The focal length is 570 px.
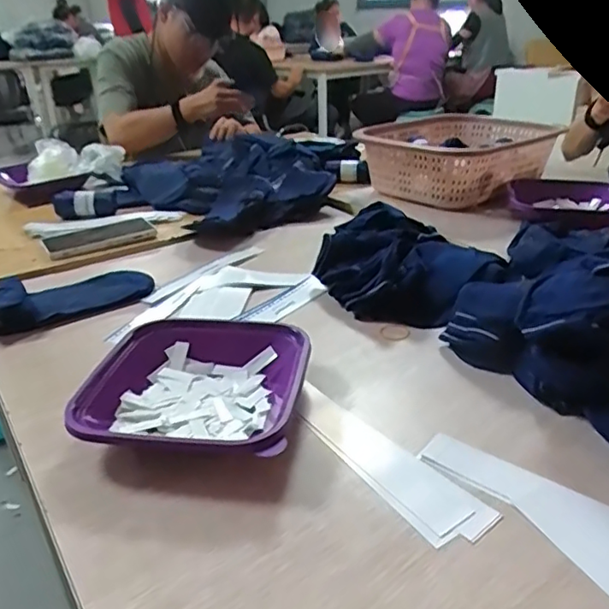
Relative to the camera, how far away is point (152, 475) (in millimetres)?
427

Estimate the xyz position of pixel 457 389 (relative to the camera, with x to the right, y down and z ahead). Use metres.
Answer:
(0.144, 0.080, 0.539)

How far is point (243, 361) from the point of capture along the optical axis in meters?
0.56

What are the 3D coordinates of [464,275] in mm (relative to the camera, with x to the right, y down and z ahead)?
(187, -33, 665)

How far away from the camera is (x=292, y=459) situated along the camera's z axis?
1.490 feet

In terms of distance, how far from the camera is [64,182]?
49.37 inches

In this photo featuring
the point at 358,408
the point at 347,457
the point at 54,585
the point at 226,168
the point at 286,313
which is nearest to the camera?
the point at 347,457

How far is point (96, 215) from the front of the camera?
3.577 feet

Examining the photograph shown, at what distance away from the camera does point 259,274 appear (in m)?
0.79

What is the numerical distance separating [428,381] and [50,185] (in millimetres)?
1033

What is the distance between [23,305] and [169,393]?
281mm

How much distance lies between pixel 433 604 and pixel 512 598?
0.162 feet

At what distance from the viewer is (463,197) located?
951mm

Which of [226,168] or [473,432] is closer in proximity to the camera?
[473,432]

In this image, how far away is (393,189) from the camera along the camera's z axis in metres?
1.04

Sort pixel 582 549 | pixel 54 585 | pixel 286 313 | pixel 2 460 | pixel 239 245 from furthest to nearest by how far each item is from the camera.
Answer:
pixel 2 460 > pixel 54 585 > pixel 239 245 > pixel 286 313 > pixel 582 549

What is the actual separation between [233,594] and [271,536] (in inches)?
1.98

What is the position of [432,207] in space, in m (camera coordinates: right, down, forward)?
(0.213, -0.162, 0.952)

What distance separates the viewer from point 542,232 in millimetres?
756

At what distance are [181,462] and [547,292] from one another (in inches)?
13.30

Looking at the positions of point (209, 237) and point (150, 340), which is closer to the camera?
point (150, 340)

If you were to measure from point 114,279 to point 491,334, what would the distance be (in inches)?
19.44

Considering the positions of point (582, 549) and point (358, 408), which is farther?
point (358, 408)
